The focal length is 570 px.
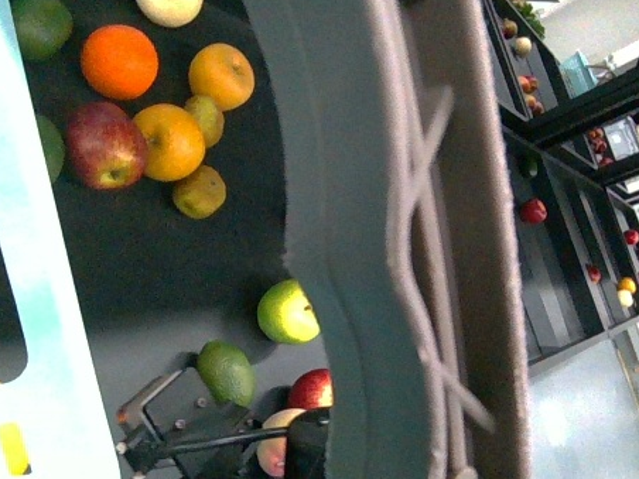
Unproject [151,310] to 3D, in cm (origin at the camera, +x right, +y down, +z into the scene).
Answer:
(-16.9, 7.2, 57.3)

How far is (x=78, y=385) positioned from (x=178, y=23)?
2.065 feet

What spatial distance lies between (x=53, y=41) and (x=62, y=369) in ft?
1.503

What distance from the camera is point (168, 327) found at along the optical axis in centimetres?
58.2

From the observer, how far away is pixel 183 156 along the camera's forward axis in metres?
0.611

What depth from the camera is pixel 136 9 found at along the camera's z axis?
722 mm

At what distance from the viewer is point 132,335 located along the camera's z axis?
54.5 cm

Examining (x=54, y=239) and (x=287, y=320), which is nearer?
(x=54, y=239)

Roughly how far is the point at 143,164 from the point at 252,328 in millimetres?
223

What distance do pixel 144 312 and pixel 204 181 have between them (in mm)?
164

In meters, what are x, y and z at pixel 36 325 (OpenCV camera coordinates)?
(-0.104, 0.032, 0.209)

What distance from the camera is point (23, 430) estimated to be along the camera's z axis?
0.697ft

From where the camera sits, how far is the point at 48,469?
0.215m

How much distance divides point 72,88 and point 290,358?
385 mm

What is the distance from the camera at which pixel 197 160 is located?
631 mm

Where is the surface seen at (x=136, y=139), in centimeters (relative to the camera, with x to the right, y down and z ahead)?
(-17.7, -9.7, 56.3)

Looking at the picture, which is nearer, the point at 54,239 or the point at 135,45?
the point at 54,239

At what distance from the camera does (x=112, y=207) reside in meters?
0.583

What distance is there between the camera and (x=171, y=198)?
64.9cm

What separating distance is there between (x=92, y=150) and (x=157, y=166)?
8.0cm
